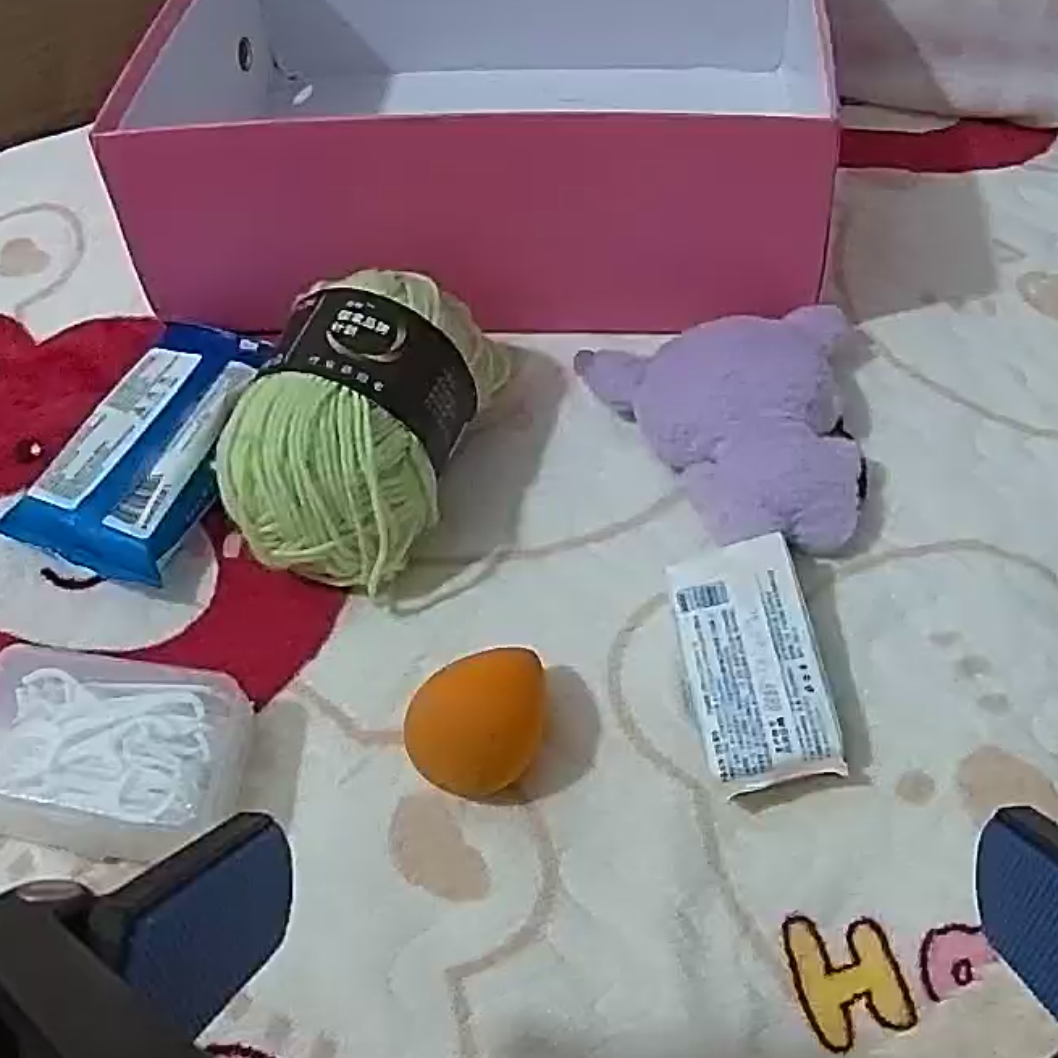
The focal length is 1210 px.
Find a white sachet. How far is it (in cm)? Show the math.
Location: (759, 672)
Endpoints: (687, 688), (820, 651)
Size in pixels = √((820 - 687)² + (688 - 651)²) = 138 px
Real size ≈ 4.2 cm
Depth = focal length × real size / size in pixels = 1210 × 4.2 / 138 = 36.8 cm
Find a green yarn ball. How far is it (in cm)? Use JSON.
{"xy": [346, 445], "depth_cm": 38.0}
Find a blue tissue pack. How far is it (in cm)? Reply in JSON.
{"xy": [133, 456], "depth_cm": 43.0}
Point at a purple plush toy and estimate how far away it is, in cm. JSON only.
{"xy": [750, 424], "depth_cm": 42.3}
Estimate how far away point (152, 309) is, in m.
0.484
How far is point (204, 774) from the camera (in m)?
0.347
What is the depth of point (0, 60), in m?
0.550
